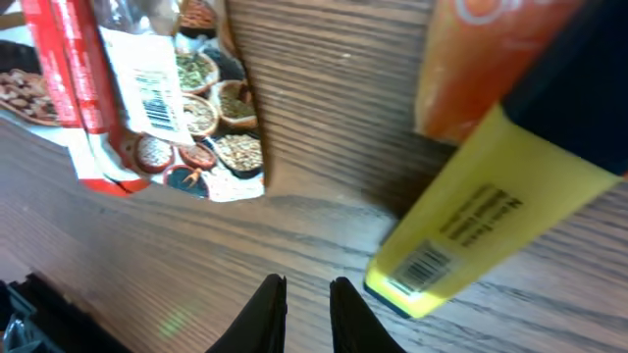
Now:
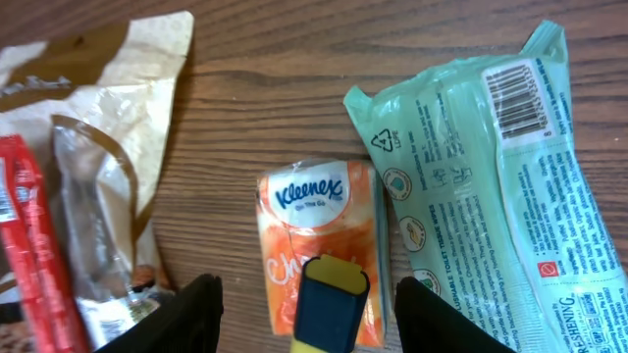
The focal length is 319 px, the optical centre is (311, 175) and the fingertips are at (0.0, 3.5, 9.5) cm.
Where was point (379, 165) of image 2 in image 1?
out of view
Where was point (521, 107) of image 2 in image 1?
out of view
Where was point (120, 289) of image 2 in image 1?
[164, 24]
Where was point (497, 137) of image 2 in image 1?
out of view
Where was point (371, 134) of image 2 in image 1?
out of view
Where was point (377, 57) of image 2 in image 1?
out of view
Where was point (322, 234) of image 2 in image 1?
out of view
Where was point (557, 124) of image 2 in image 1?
out of view
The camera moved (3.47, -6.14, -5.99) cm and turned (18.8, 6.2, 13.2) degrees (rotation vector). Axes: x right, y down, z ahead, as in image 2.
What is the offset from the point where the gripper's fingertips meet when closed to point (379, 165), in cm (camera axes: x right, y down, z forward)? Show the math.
Same point in image 1: out of view, so can't triangulate
Estimated depth: about 12.3 cm
Right of the camera = (x - centre x) * depth / focal length = (379 - 311) * 12.3 / 319 = 2.6 cm
Down from the camera = (y - centre y) * depth / focal length = (165 - 175) * 12.3 / 319 = -0.4 cm
Offset = (right, down, depth) - fingertips = (2.6, -0.4, 12.3) - (0.0, 3.5, 9.5) = (2.6, -3.9, 2.8) cm
Between the fingers? no
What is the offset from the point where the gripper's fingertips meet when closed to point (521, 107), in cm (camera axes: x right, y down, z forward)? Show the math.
Same point in image 1: out of view, so can't triangulate
Estimated depth: about 10.9 cm
Right of the camera = (x - centre x) * depth / focal length = (521 - 311) * 10.9 / 319 = 7.2 cm
Down from the camera = (y - centre y) * depth / focal length = (107 - 175) * 10.9 / 319 = -2.3 cm
Offset = (right, down, depth) - fingertips = (7.2, -2.3, 10.9) - (0.0, 3.5, 9.5) = (7.2, -5.8, 1.4) cm
Between the fingers? no
